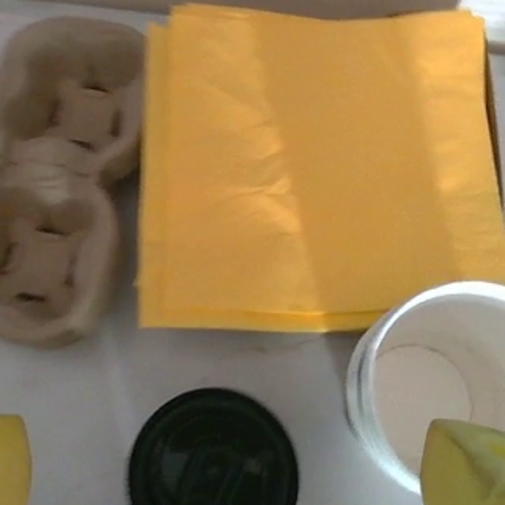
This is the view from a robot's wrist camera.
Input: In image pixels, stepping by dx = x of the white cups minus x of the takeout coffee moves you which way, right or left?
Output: Right.
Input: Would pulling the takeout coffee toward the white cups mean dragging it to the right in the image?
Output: Yes.
